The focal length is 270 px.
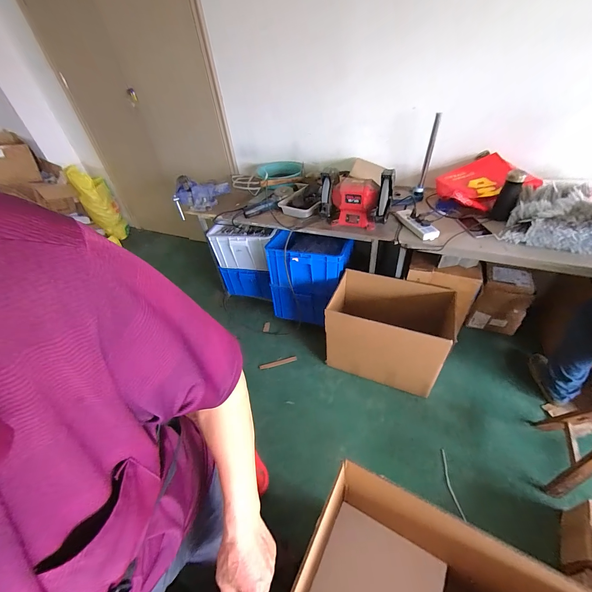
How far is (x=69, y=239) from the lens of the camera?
0.151m

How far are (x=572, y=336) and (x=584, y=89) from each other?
36.24 inches

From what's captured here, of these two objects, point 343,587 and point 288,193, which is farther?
point 288,193

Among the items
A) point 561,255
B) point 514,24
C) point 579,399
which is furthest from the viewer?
point 579,399

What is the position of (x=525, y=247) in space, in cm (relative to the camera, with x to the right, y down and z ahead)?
(85.1, -18.0, 101.0)

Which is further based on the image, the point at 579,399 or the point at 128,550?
the point at 579,399

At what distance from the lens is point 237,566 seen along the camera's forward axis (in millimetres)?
386

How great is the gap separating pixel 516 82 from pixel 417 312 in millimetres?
903

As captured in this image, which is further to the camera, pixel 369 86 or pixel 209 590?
pixel 369 86

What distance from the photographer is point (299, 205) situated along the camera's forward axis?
1.378 metres

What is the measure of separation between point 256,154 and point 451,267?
1.322 metres

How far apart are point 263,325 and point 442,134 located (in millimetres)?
1311

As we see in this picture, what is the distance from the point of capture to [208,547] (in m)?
0.510

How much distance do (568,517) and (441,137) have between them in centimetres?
147.3

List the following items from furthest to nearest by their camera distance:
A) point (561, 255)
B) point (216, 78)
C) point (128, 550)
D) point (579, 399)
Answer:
1. point (216, 78)
2. point (579, 399)
3. point (561, 255)
4. point (128, 550)

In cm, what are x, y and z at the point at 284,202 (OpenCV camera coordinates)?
(-5.8, -47.3, 137.0)

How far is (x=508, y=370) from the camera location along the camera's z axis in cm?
128.1

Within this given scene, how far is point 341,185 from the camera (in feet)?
3.759

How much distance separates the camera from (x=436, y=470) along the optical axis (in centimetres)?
104.4

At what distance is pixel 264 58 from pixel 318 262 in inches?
31.47

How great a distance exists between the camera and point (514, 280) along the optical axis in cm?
128.0

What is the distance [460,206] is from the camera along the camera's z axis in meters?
1.190

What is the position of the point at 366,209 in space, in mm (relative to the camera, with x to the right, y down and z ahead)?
(296, -367, 1147)
